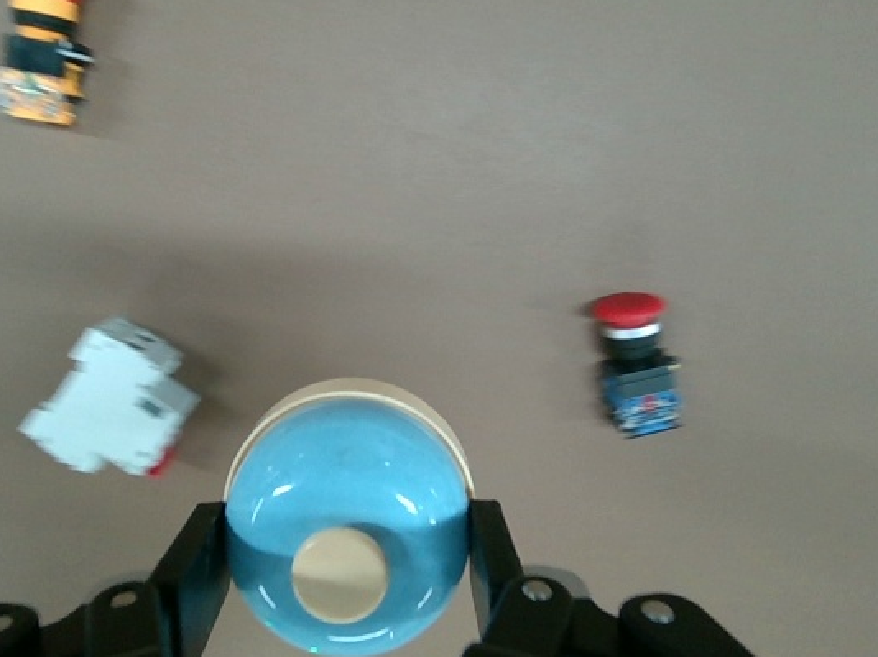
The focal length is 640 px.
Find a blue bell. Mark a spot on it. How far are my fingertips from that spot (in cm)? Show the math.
Where the fingertips would meet: pixel (346, 529), depth ≈ 16.4 cm
Blue bell: pixel (347, 541), depth ≈ 13.2 cm
Forward = object depth - fingertip depth = 13.2 - 16.4 = -3.2 cm
Right of the fingertips ≈ 0.2 cm
Down from the fingertips ≈ -0.9 cm
Distance = sqrt(forward^2 + right^2 + down^2) = sqrt((-3.2)^2 + 0.2^2 + (-0.9)^2) = 3.3 cm
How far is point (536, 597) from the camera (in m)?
0.11
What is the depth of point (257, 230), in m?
0.36
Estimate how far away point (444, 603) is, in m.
0.14
